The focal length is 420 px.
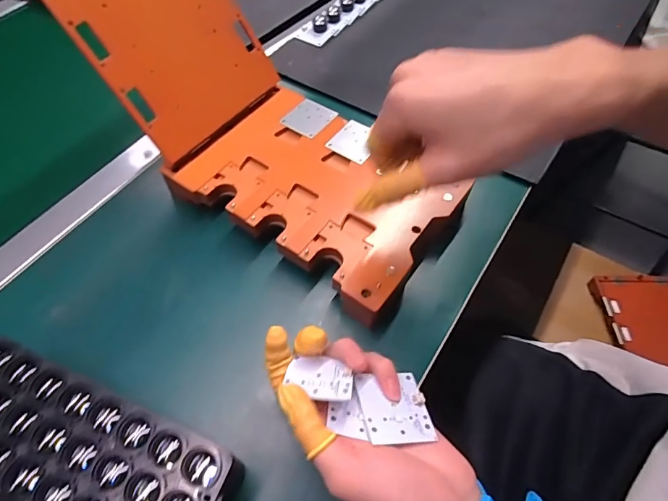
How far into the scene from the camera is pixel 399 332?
38.5 cm

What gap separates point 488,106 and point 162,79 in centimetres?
29.1

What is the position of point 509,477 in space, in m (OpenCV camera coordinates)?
(0.161, 0.211, 0.405)

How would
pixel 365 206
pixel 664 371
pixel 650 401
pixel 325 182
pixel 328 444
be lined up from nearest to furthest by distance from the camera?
pixel 328 444, pixel 365 206, pixel 325 182, pixel 650 401, pixel 664 371

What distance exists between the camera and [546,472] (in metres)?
0.411

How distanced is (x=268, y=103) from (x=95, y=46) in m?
0.172

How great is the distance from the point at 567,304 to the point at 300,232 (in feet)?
2.611

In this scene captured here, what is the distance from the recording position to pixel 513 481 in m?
0.404

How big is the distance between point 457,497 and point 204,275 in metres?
0.264

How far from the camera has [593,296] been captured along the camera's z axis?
0.917 m

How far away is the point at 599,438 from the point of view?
431mm

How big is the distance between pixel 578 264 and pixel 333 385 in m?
0.892

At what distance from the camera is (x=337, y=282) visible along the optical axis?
1.103 ft

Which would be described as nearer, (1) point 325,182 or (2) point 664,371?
(1) point 325,182

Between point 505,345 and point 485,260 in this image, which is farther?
point 505,345

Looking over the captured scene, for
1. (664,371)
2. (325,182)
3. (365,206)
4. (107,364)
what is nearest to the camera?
(365,206)

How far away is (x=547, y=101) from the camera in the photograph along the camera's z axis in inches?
8.98

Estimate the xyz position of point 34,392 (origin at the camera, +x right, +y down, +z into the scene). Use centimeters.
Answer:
(-19.6, 9.3, 25.5)

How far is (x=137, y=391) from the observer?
32.7 cm

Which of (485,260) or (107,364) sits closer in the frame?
(107,364)

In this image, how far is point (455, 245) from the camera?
403mm

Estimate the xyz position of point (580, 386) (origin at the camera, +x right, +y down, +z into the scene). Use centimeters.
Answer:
(26.2, 14.5, 47.3)

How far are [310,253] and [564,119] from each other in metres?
0.197
